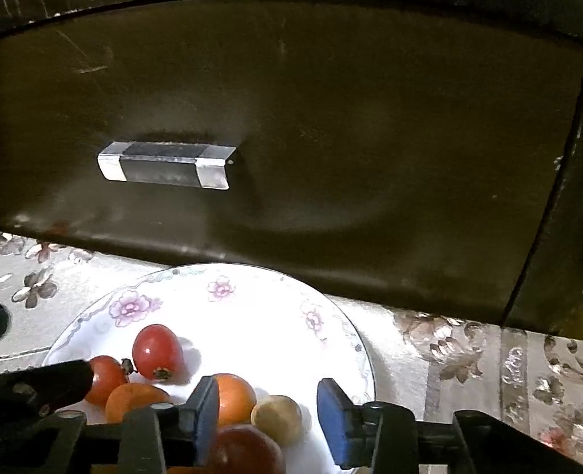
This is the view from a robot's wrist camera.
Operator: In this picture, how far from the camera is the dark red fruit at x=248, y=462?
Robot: 5.9 in.
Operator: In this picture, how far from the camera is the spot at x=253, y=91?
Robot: 8.5 in.
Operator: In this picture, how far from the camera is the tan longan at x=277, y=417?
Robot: 7.3 in.
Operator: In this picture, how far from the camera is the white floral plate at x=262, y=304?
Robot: 9.9 in.
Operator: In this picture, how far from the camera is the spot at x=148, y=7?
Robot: 7.8 in.
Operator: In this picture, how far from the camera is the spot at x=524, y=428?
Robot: 7.6 in.
